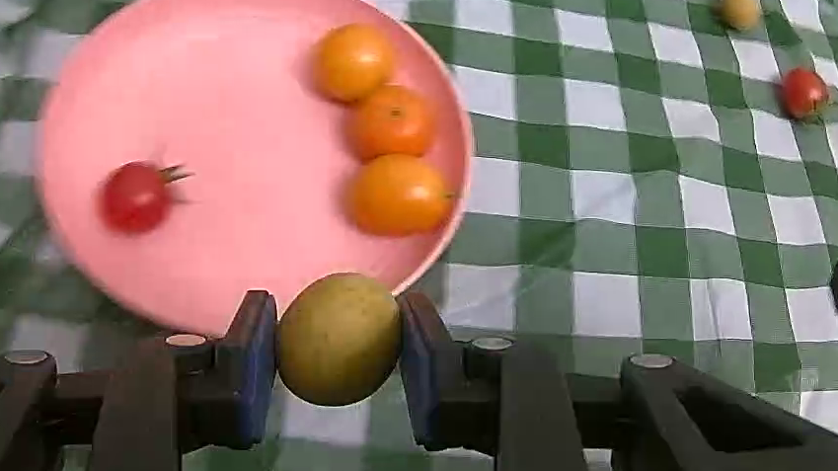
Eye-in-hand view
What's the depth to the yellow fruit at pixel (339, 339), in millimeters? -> Depth: 125 mm.
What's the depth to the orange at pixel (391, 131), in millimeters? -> Depth: 332 mm.
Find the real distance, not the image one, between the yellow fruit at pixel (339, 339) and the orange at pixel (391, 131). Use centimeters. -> ~21.1 cm
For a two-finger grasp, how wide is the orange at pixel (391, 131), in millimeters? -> 43 mm wide.
